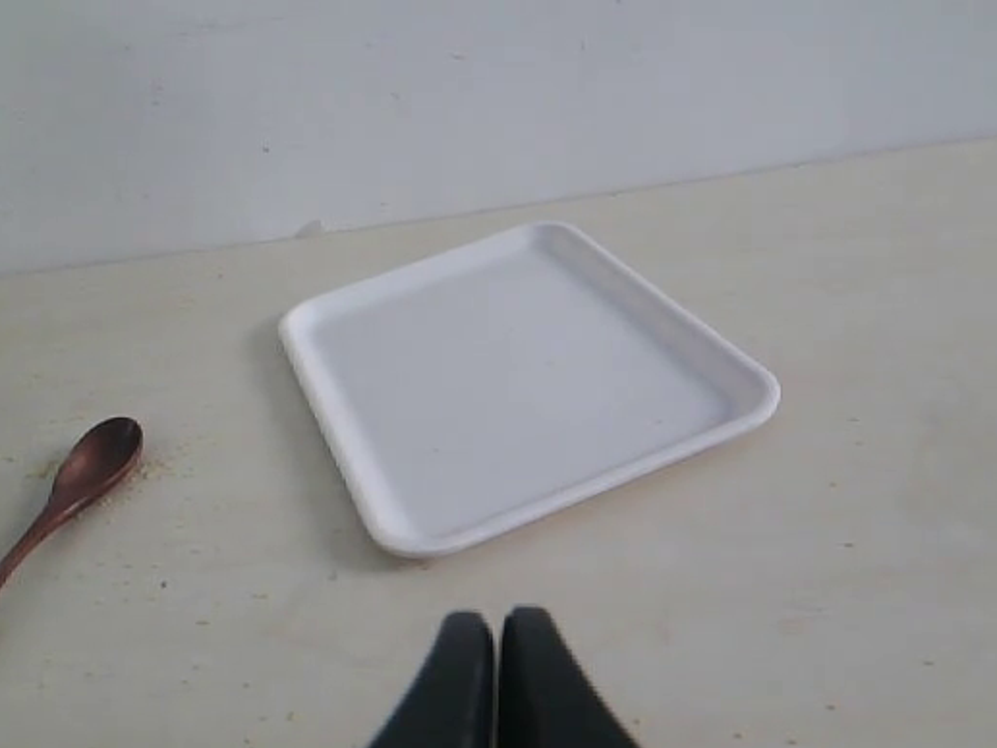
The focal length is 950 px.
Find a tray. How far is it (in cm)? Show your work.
Pixel: (501, 377)
Edges: (331, 446), (676, 305)
Apparent size = √((676 − 331)² + (446 − 305)²) = 373 px
Real size ≈ 19.5 cm
Distance from the camera = focal length × real size / apparent size = 950 × 19.5 / 373 = 49.7 cm
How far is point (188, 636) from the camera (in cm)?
38.2
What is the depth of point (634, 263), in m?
0.571
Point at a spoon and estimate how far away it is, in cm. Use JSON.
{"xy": [103, 455], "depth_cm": 47.8}
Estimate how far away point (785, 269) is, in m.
0.534
